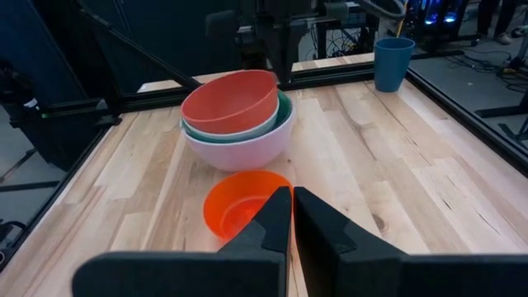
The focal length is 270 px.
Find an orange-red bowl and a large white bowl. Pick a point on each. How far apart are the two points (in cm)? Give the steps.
Orange-red bowl: pixel (237, 198), depth ≈ 39.3 cm
Large white bowl: pixel (241, 156), depth ≈ 37.6 cm
Offset in the image plane ≈ 6.2 cm
Depth offset = 39.3 − 37.6 = 1.7 cm
Total distance = √(offset in the image plane² + depth offset²) = √(6.2² + 1.7²) = 6.4 cm
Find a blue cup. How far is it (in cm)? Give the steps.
Position in the image: (393, 49)
Edges: (393, 91), (394, 38)
Size in the image = √((394 − 393)² + (91 − 38)²) = 53 px
Physical size ≈ 11.5 cm
Distance from the camera = focal length × physical size ÷ size in the image = 270 × 11.5 ÷ 53 = 58.6 cm
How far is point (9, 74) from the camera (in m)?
0.621
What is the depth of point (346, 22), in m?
2.501
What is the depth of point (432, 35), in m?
3.381
